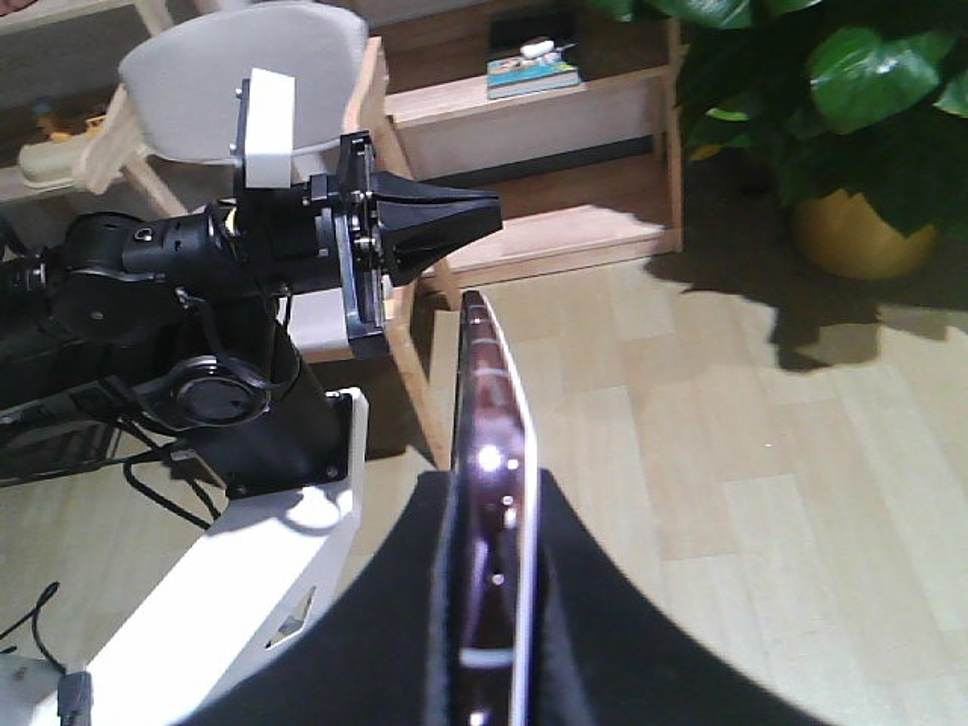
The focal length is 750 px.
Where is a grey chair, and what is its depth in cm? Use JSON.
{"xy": [227, 70], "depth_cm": 134.5}
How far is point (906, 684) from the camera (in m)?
1.091
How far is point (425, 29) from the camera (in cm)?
167.0
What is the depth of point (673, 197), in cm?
166.7
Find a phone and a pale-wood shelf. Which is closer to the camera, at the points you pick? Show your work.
Phone: at (487, 377), depth ≈ 12.9 cm
Pale-wood shelf: at (561, 241), depth ≈ 178.4 cm
Compare the depths: 12.9 < 178.4
Closer to the camera: phone
